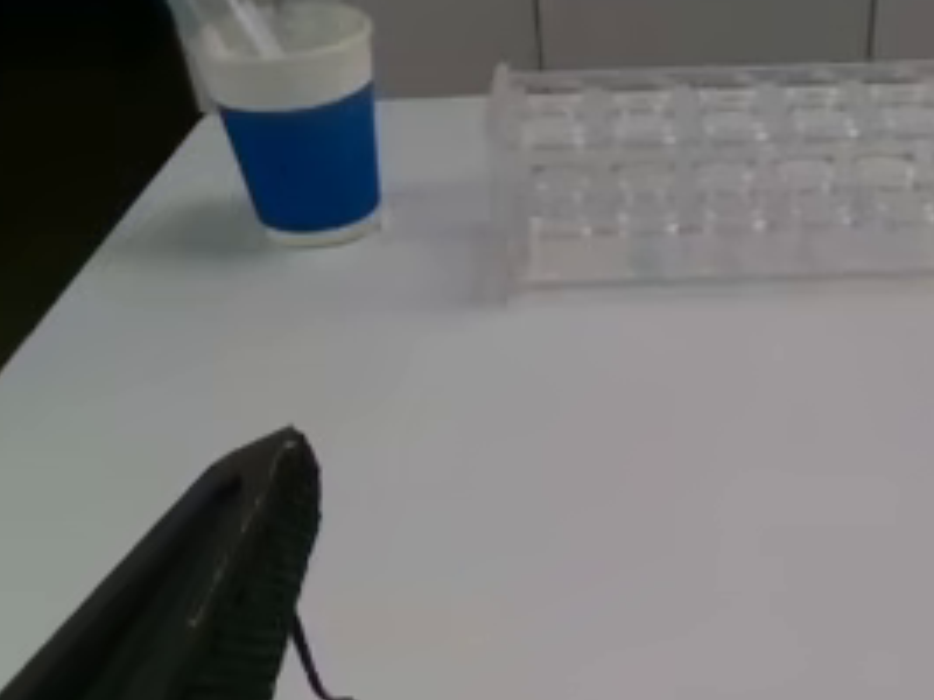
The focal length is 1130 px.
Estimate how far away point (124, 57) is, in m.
3.047
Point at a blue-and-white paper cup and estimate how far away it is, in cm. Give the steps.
Location: (292, 99)
Endpoints: (282, 16), (297, 243)
Size in pixels = √((297 − 282)² + (243 − 16)²) = 227 px
Actual size ≈ 10.3 cm
Distance = focal length × actual size / size in pixels = 1130 × 10.3 / 227 = 51.3 cm
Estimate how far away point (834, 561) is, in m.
0.357
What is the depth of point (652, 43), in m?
1.366
